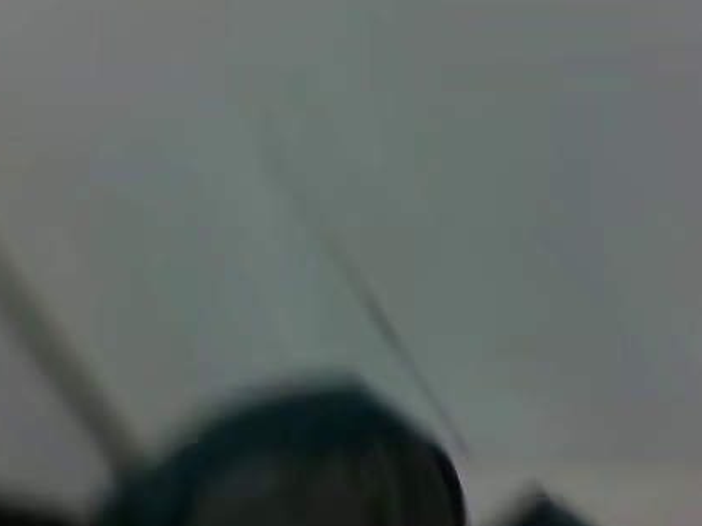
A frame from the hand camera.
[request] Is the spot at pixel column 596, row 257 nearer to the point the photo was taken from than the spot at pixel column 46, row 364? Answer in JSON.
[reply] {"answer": true}
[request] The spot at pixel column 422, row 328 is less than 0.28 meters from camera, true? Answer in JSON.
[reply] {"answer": false}
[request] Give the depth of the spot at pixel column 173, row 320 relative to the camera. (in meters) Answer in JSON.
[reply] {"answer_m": 1.053}
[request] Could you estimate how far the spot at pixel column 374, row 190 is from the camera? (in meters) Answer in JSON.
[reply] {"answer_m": 0.641}
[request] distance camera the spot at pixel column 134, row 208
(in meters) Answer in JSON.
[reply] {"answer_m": 0.973}
